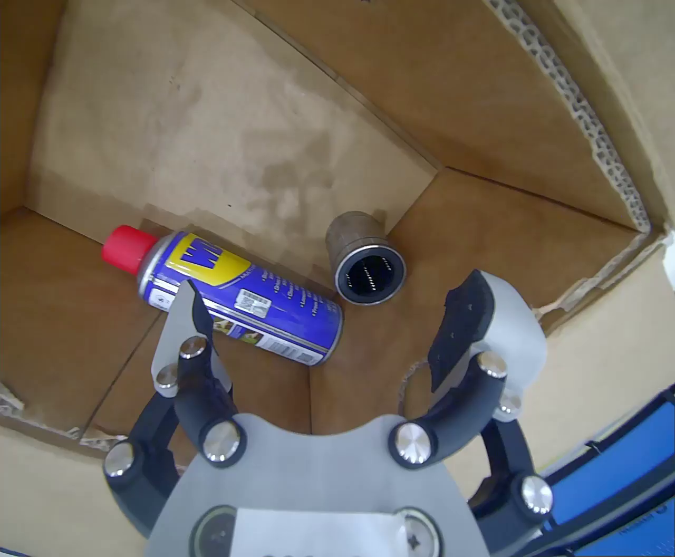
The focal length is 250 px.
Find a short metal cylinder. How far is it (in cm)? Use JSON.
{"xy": [369, 271], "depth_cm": 19.9}
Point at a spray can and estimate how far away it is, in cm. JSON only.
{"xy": [251, 304], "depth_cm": 20.0}
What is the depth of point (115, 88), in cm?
16.8
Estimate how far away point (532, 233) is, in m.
0.124
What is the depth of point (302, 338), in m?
0.216
